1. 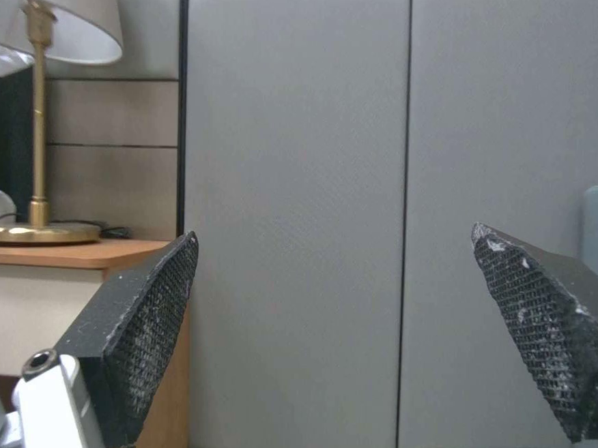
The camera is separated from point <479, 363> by 0.805m.
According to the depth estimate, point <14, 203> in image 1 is 0.855m from the camera.
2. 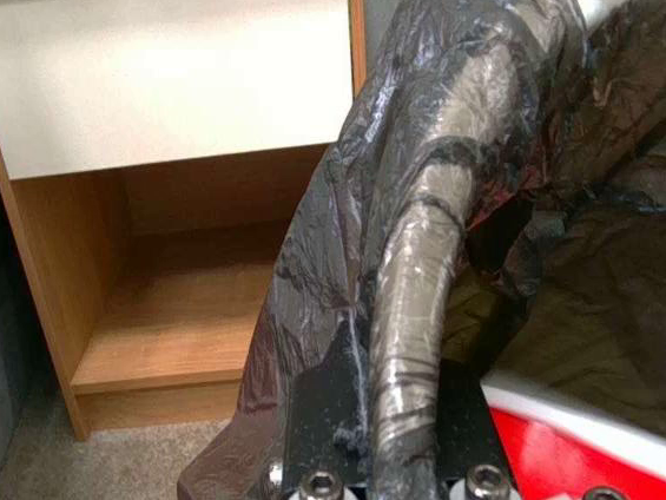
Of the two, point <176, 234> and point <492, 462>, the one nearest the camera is point <492, 462>.
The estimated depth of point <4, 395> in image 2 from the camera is 0.707m.
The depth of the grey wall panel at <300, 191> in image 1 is 0.858m.
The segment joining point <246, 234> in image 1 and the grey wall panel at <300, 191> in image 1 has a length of 0.164m.
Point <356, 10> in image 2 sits 0.555m from the camera.
